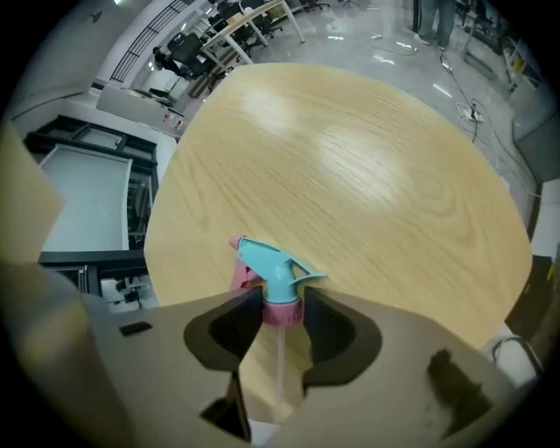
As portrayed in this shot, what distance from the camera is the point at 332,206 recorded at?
10.4 centimetres

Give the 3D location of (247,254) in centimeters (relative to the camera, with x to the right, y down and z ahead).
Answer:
(-3.3, 2.9, 11.8)

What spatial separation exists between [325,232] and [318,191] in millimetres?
36

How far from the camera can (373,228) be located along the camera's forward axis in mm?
90

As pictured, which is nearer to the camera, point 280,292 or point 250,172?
point 280,292

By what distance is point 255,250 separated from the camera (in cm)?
11.6

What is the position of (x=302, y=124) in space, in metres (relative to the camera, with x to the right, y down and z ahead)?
(0.020, -0.103, 0.118)

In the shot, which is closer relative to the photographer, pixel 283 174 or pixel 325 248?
pixel 325 248

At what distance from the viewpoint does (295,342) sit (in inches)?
4.03

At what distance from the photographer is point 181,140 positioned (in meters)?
0.232

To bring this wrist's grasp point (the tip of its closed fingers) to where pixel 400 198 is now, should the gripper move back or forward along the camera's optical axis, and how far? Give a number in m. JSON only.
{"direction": "back", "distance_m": 0.025}

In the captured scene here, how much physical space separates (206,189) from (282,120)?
0.137 m

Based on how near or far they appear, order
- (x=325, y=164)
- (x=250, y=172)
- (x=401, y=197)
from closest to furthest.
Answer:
(x=401, y=197), (x=325, y=164), (x=250, y=172)

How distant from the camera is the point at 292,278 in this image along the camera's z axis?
0.110 meters

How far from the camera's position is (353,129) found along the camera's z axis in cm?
9.8

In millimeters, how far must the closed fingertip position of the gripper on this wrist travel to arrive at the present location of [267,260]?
23

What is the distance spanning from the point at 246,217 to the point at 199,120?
0.861 ft

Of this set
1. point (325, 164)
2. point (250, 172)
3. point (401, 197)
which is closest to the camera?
point (401, 197)

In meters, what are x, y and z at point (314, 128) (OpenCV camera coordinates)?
(0.031, -0.095, 0.113)

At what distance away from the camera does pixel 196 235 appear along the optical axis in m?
0.177

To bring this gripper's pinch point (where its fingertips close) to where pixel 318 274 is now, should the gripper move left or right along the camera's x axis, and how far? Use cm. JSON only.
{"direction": "right", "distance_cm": 3.6}

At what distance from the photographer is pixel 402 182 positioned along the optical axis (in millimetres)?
81

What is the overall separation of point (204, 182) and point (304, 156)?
0.149 m

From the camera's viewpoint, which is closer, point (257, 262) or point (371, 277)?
point (371, 277)

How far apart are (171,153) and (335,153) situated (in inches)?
105.00

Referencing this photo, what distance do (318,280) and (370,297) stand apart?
0.150 ft

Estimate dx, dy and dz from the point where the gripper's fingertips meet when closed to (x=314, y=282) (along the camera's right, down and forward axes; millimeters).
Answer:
(35, -1, 3)
